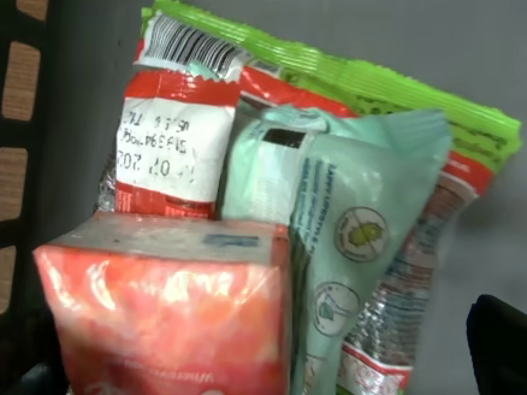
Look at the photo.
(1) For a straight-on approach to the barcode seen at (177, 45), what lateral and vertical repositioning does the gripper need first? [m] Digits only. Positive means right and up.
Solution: (-0.033, 0.055)
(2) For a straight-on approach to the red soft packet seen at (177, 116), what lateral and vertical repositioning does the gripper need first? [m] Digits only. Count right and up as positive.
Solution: (-0.024, 0.043)
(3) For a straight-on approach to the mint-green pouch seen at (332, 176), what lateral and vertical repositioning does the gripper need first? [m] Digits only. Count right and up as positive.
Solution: (0.014, 0.032)
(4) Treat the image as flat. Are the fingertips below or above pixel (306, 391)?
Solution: above
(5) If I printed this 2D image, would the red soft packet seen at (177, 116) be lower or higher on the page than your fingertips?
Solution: higher
